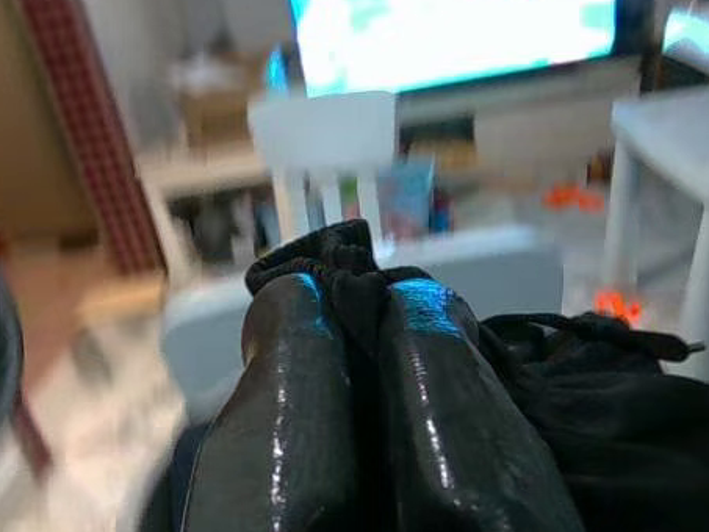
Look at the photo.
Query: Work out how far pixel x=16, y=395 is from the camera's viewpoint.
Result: The camera is 539 mm from pixel x=16, y=395.
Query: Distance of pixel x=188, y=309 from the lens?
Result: Depth: 607 mm.
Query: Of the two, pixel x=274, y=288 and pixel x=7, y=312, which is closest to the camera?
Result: Pixel x=274, y=288, by the look of it.
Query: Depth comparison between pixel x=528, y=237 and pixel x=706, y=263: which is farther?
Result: Pixel x=706, y=263 is the farther one.
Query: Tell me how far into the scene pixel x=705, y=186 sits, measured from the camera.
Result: Pixel x=705, y=186 sits about 1132 mm away.
